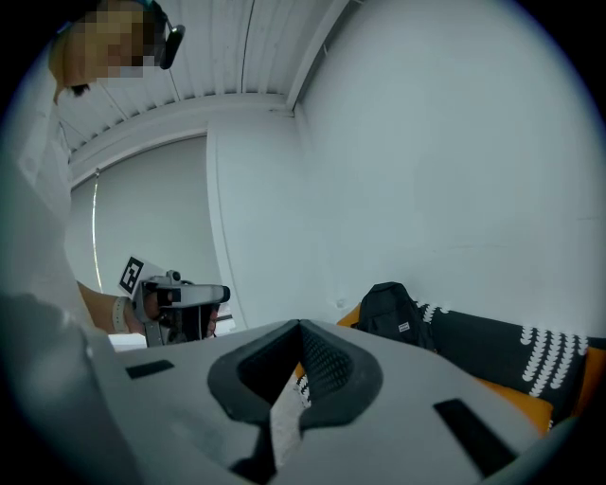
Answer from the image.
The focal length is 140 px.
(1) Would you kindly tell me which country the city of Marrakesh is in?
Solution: Morocco
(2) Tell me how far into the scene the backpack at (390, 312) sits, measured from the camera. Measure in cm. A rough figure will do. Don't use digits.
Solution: fifty-four centimetres
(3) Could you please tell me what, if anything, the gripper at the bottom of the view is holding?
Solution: It doesn't appear to be holding anything.
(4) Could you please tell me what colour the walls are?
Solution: White
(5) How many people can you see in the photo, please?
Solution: There is one person in view.
